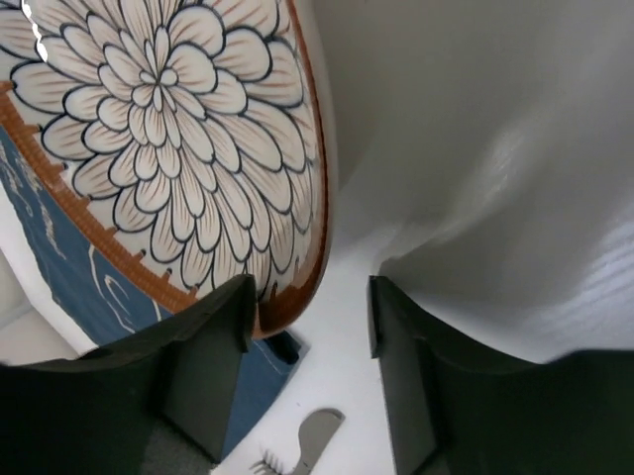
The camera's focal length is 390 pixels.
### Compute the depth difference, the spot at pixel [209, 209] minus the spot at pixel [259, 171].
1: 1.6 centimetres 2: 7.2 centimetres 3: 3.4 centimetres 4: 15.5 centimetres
3

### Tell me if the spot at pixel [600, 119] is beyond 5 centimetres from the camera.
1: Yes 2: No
1

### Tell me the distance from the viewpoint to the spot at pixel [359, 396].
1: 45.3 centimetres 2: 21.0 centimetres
2

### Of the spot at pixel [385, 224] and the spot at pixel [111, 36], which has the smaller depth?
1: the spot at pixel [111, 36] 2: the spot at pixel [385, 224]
2

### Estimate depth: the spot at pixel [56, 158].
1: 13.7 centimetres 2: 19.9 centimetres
2

